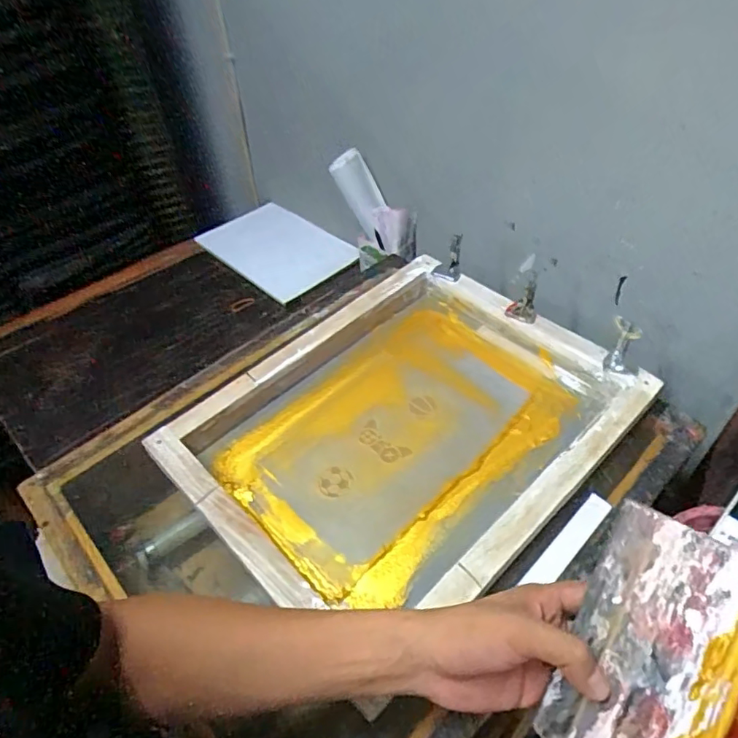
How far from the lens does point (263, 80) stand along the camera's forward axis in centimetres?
84.4

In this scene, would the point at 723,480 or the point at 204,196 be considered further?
the point at 204,196

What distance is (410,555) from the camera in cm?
51.9

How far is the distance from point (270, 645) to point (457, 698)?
127mm

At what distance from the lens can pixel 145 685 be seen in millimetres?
357

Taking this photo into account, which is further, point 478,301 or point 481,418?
point 478,301

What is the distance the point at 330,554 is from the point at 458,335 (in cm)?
33.0

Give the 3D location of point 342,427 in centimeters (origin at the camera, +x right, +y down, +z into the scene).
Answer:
(-3.0, 6.7, 61.4)

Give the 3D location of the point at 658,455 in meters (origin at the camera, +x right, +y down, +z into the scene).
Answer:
(0.315, 0.094, 0.587)

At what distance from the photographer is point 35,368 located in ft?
3.07

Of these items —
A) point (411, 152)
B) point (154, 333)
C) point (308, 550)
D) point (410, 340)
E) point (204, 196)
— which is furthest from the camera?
point (204, 196)

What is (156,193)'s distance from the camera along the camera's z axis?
1254mm

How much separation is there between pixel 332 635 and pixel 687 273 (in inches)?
22.36

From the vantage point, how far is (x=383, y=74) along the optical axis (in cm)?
69.2

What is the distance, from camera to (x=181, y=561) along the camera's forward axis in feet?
2.12

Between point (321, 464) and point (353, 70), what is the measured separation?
50.0 centimetres

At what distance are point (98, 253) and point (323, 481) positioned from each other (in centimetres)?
87.5

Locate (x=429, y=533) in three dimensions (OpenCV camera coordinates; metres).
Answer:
(0.059, 0.163, 0.532)

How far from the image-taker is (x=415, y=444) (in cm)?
60.1

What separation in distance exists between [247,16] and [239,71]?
0.20 m

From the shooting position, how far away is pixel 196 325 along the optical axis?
39.28 inches

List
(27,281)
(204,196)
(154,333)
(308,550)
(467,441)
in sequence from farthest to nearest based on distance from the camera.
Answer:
1. (204,196)
2. (27,281)
3. (154,333)
4. (467,441)
5. (308,550)

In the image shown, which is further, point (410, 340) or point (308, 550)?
point (410, 340)
